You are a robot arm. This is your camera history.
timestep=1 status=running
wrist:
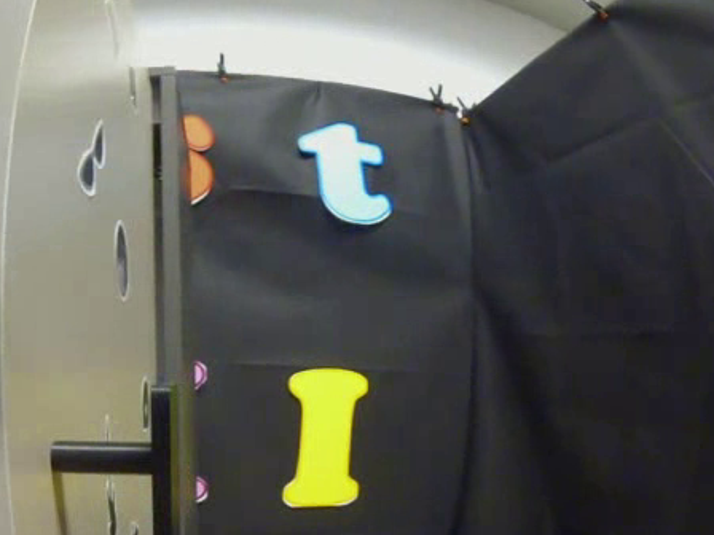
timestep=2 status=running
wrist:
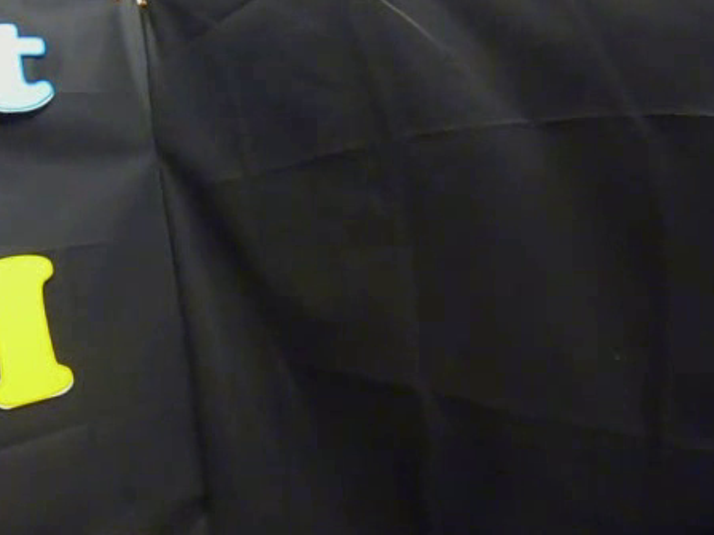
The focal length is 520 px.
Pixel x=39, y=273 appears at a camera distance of 30.4 inches.
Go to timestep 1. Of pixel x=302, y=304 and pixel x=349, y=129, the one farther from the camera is pixel x=349, y=129.
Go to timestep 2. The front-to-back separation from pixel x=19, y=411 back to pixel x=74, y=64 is 6.4 inches.
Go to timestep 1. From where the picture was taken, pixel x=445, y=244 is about 44.4 inches away.
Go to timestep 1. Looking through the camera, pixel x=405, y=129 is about 46.9 inches away.
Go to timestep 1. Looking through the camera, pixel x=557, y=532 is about 31.3 inches away.
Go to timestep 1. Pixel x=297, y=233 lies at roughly 39.5 inches from the camera.
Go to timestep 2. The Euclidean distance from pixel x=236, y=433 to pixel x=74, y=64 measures 36.5 inches.
